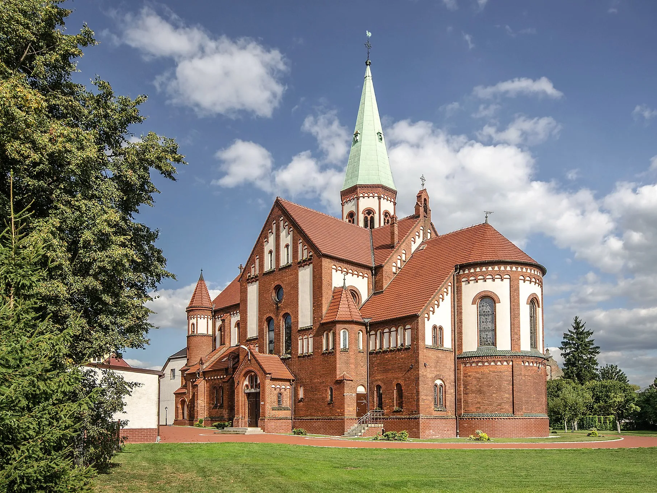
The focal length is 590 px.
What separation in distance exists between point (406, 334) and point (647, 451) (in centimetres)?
1370

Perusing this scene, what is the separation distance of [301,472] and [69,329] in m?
8.12

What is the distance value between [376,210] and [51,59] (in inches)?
1383

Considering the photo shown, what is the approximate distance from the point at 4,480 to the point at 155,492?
5.08m

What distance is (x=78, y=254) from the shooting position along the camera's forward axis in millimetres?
18449

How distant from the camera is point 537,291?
117 feet

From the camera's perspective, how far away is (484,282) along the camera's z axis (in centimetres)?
3532

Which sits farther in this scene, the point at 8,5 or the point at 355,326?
the point at 355,326

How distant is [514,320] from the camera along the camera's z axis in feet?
112

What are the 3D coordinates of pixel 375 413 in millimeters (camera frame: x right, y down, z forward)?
(2762, 9806, 34508)

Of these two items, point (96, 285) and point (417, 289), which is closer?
point (96, 285)

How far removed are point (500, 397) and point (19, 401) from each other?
2784cm

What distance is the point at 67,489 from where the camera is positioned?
12228mm

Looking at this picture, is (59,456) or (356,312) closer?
(59,456)

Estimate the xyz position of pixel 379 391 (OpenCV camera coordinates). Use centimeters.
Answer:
(306, 865, 3500)

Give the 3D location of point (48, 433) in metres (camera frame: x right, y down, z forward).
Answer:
(-5.49, 3.67, 11.62)

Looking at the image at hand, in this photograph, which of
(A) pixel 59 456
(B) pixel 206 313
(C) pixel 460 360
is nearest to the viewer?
(A) pixel 59 456

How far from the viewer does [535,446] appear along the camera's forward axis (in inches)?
1023

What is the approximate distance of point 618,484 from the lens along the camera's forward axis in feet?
50.1

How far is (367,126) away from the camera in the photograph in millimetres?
55024

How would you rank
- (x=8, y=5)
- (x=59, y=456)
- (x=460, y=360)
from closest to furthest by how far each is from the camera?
(x=59, y=456) → (x=8, y=5) → (x=460, y=360)

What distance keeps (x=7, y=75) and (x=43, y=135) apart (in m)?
2.26

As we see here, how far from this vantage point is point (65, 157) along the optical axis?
17985 mm
